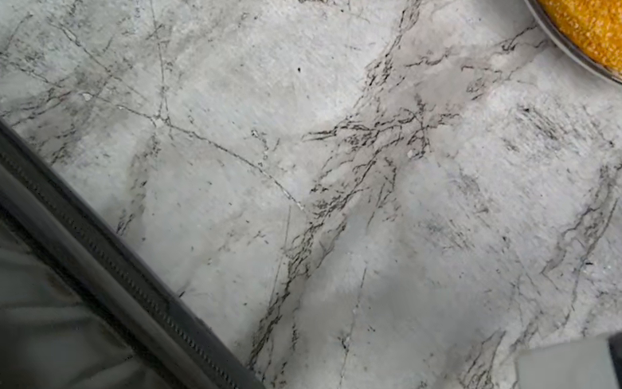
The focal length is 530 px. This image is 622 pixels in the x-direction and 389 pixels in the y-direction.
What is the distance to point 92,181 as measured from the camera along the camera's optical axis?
10.92 inches

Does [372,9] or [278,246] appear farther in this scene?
[372,9]

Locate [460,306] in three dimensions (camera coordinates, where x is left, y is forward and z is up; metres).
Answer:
(-0.083, 0.295, -0.057)

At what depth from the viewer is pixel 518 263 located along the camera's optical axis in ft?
0.99

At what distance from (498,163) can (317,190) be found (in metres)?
0.11

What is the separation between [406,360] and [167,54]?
0.20 metres

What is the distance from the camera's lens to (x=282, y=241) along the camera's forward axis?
28.7cm

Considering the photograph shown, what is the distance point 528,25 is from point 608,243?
13.4cm

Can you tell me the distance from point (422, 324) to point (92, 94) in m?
0.21

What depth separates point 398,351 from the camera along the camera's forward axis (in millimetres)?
287

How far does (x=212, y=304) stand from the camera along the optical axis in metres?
0.28

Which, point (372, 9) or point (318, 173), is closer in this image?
point (318, 173)

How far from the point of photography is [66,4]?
0.947 feet

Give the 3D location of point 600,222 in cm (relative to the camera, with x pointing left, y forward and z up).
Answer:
(-17.3, 31.4, -1.5)

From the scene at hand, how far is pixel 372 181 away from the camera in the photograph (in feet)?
0.98

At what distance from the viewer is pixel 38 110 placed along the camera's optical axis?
0.914 feet

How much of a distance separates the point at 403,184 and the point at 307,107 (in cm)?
6.8

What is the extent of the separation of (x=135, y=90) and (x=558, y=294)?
258 mm

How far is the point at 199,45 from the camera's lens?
29.6cm

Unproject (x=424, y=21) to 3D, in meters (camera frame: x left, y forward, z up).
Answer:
(-0.071, 0.320, 0.099)
